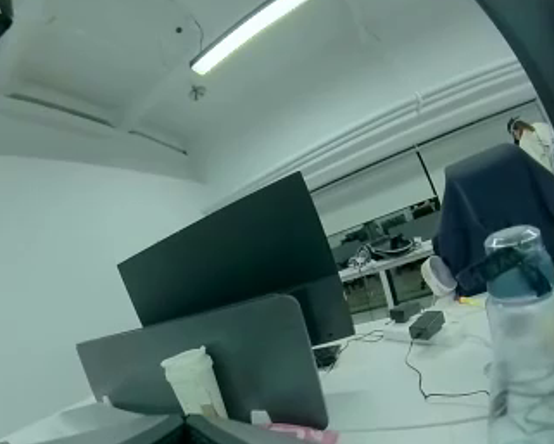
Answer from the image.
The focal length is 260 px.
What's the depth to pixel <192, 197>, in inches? 131.4 in or so.
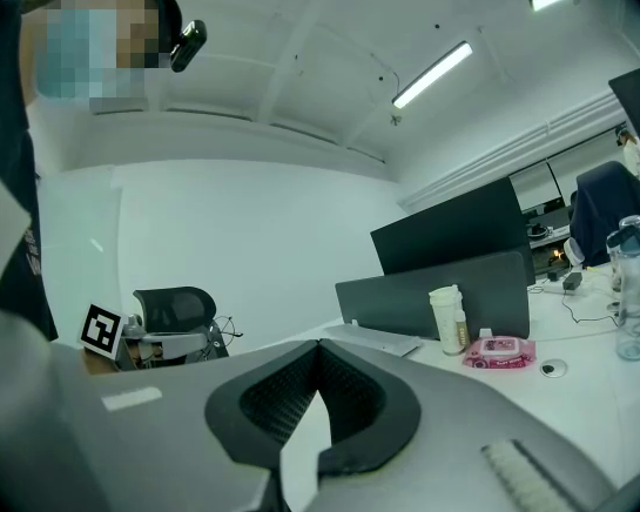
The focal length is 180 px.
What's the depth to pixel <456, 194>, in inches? 98.1 in or so.
